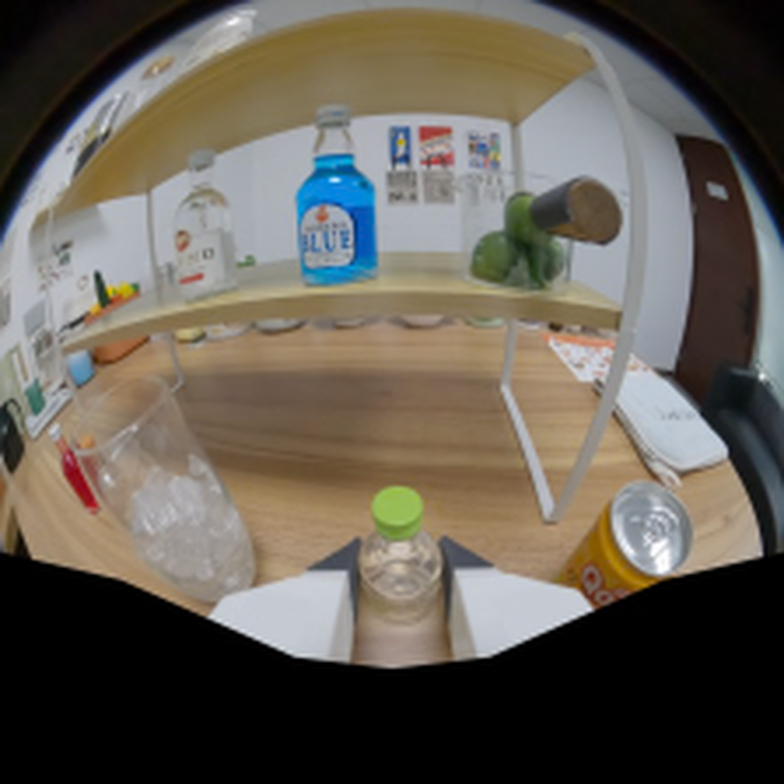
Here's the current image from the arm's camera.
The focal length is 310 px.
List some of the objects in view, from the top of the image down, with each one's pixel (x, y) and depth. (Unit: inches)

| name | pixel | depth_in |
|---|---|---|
| blue liquor bottle | [337, 232] | 4.7 |
| clear liquor bottle | [204, 236] | 5.0 |
| clear container of limes | [502, 246] | 4.4 |
| clear glass of ice | [134, 442] | 3.1 |

